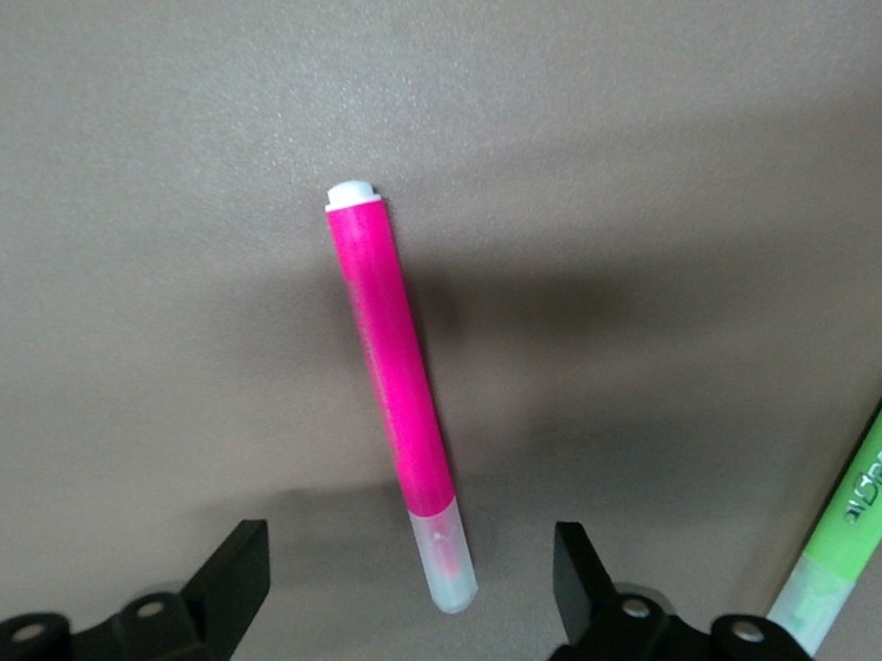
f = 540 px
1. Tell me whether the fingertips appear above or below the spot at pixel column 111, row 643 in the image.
In the image, the fingertips are above the spot at pixel column 111, row 643.
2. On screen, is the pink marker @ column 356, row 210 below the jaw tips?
No.
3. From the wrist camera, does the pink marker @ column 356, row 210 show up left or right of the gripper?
Going by the photo, left.
